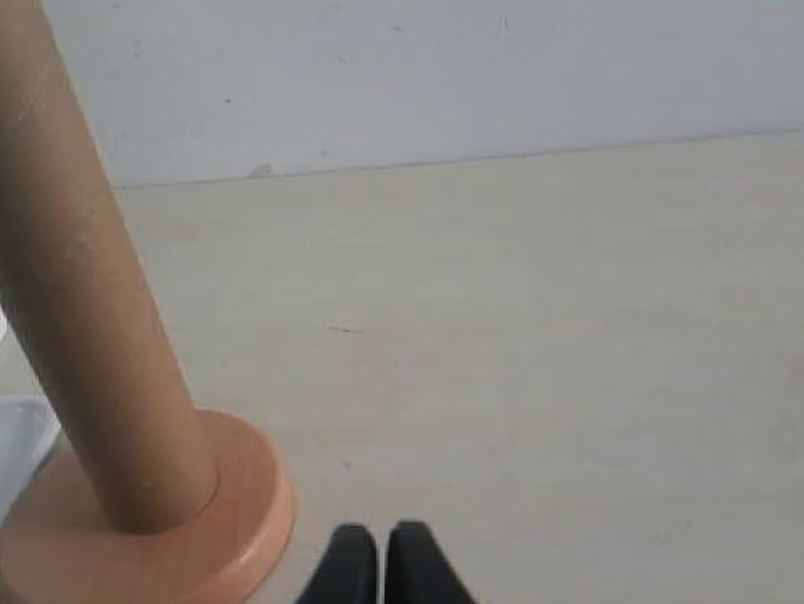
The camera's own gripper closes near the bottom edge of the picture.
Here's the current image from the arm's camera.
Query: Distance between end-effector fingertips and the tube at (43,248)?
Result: 18.8 cm.
